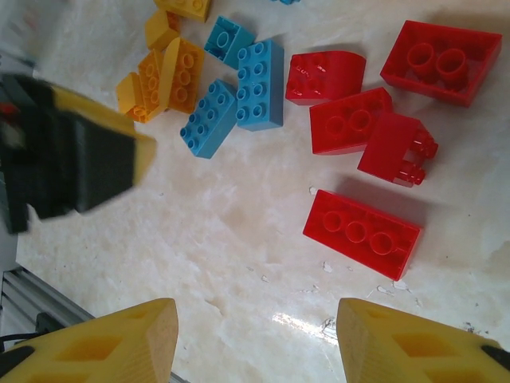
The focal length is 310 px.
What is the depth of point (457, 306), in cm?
17.3
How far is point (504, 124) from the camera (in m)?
0.164
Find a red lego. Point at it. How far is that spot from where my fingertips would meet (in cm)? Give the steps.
Where the fingertips would meet: at (257, 313), depth ~ 9.3 cm
Red lego: at (441, 63), depth ~ 16.4 cm
Ahead = object depth - fingertip depth = 16.4 - 9.3 = 7.1 cm
Right of the fingertips ~ 9.8 cm
Down from the fingertips ~ -10.5 cm
Straight-line distance = sqrt(ahead**2 + right**2 + down**2) = sqrt(7.1**2 + 9.8**2 + (-10.5)**2) = 16.0 cm
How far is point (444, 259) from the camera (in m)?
0.177
